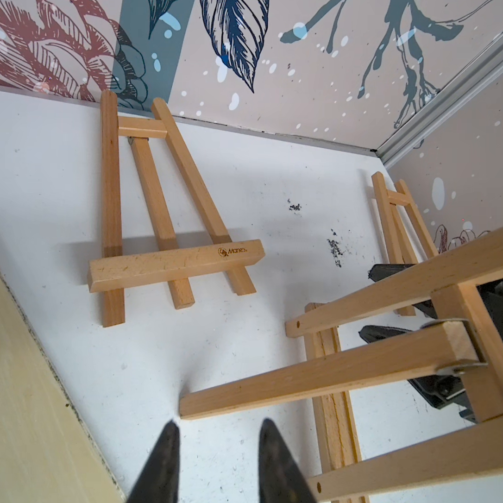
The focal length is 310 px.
| approach-axis distance from the jaw tips to the flat easel at pixel (174, 269) | 20.4 cm. |
| hand lateral shift for the flat easel at pixel (174, 269) | Left by 4.2 cm. |
